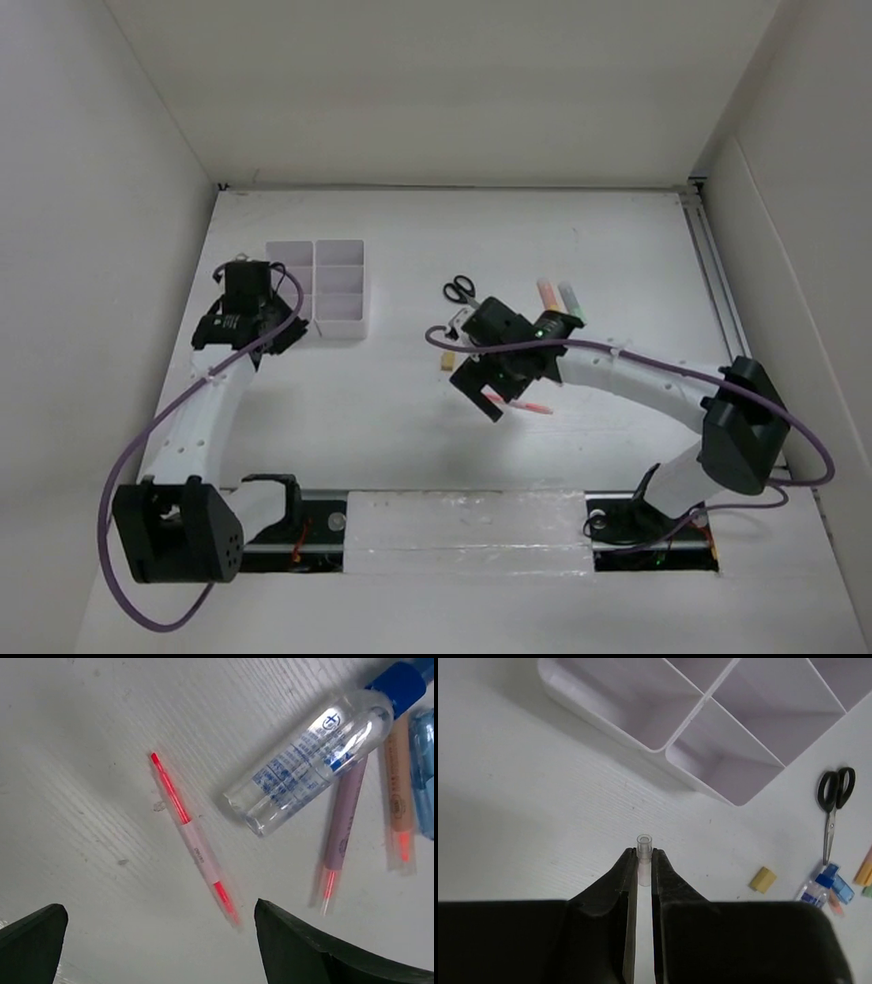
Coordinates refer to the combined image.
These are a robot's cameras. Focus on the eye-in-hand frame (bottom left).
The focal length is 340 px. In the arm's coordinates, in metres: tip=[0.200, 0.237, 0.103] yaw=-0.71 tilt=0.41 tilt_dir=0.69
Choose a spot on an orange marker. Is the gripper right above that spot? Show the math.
Orange marker: at (398, 795)
Where the gripper would land: (154, 840)
Error right in the picture ≈ 0.150 m
Error up in the picture ≈ 0.028 m
Picture right, in the arm's axes = (cos(yaw), sin(yaw)) = (cos(-0.71), sin(-0.71)) = (0.758, -0.652)
Picture up, in the arm's axes = (-sin(yaw), cos(yaw)) = (0.652, 0.758)
Move = error right × picture right + error up × picture up = 0.150 × (0.758, -0.652) + 0.028 × (0.652, 0.758) = (0.132, -0.077) m
Goal = tip + move = (0.200, 0.237) + (0.132, -0.077) = (0.332, 0.160) m
Length of the move = √(0.132² + (-0.077)²) = 0.153 m
Lined up (within 0.02 m)? 0.153 ≥ 0.02, so no
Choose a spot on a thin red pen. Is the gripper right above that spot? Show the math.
Thin red pen: at (193, 839)
Where the gripper would land: (154, 840)
Error right in the picture ≈ 0.025 m
Error up in the picture ≈ -0.001 m
Picture right, in the arm's axes = (cos(yaw), sin(yaw)) = (cos(-0.71), sin(-0.71)) = (0.758, -0.652)
Picture up, in the arm's axes = (-sin(yaw), cos(yaw)) = (0.652, 0.758)
Move = error right × picture right + error up × picture up = 0.025 × (0.758, -0.652) + (-0.001) × (0.652, 0.758) = (0.018, -0.017) m
Goal = tip + move = (0.200, 0.237) + (0.018, -0.017) = (0.218, 0.220) m
Length of the move = √(0.018² + (-0.017)²) = 0.025 m
Lined up (within 0.02 m)? 0.025 ≥ 0.02, so no
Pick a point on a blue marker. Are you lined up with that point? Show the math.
Blue marker: at (428, 769)
Where the gripper would land: (154, 840)
Error right in the picture ≈ 0.161 m
Error up in the picture ≈ 0.044 m
Picture right, in the arm's axes = (cos(yaw), sin(yaw)) = (cos(-0.71), sin(-0.71)) = (0.758, -0.652)
Picture up, in the arm's axes = (-sin(yaw), cos(yaw)) = (0.652, 0.758)
Move = error right × picture right + error up × picture up = 0.161 × (0.758, -0.652) + 0.044 × (0.652, 0.758) = (0.151, -0.072) m
Goal = tip + move = (0.200, 0.237) + (0.151, -0.072) = (0.351, 0.165) m
Length of the move = √(0.151² + (-0.072)²) = 0.167 m
Lined up (within 0.02 m)? 0.167 ≥ 0.02, so no
